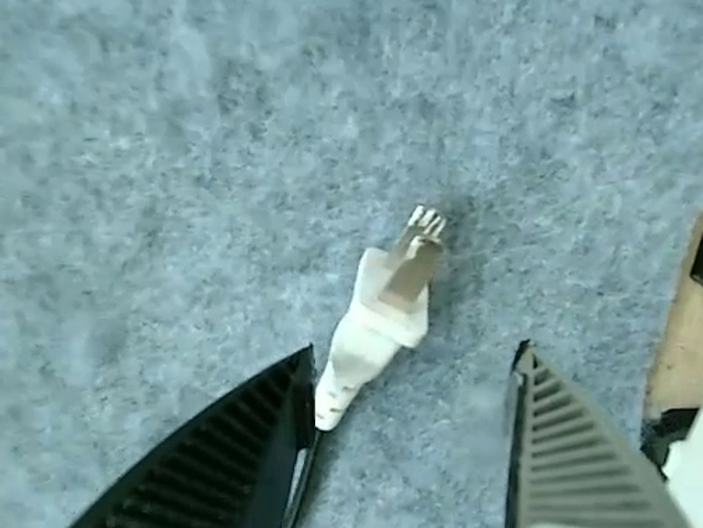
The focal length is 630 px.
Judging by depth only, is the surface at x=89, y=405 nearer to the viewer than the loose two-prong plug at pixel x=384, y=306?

No

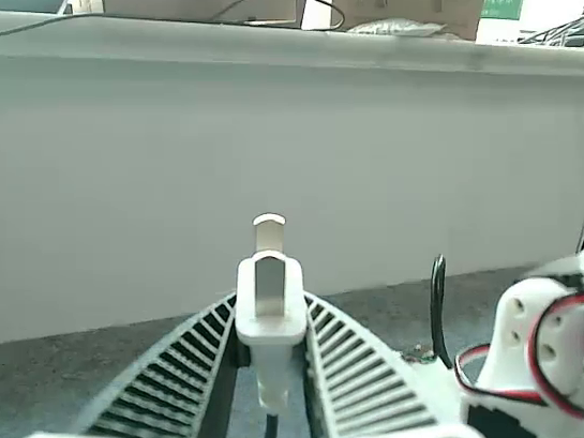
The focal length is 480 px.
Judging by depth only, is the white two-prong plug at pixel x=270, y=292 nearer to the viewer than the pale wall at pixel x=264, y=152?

Yes

